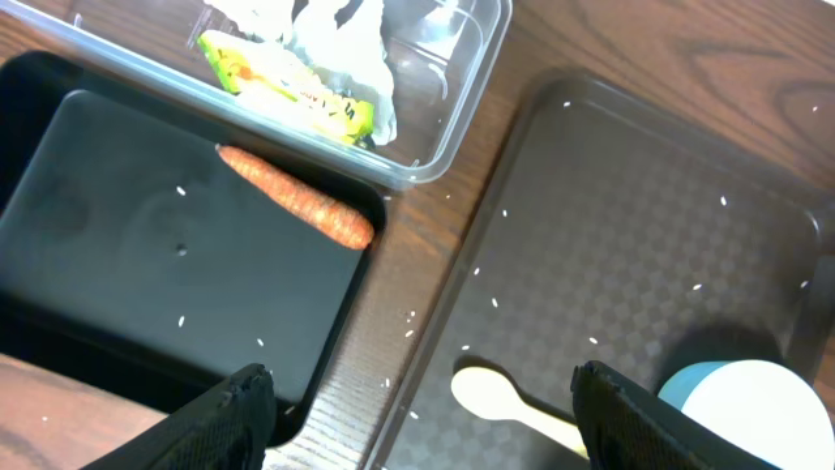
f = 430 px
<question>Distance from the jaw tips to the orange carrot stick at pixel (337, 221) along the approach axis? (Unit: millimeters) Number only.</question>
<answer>202</answer>
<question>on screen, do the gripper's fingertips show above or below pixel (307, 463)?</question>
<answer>Above</answer>
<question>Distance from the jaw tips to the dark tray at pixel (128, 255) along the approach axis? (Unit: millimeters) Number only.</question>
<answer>199</answer>
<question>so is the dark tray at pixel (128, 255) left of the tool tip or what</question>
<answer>Yes</answer>
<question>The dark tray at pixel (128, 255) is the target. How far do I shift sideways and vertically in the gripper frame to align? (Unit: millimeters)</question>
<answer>214 to the left; 76 down</answer>
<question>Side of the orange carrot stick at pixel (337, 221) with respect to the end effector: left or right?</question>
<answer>left</answer>
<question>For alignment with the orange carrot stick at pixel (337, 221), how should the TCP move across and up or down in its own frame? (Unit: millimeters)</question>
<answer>58 to the left; 50 down</answer>
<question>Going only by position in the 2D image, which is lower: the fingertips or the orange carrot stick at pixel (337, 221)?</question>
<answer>The fingertips</answer>
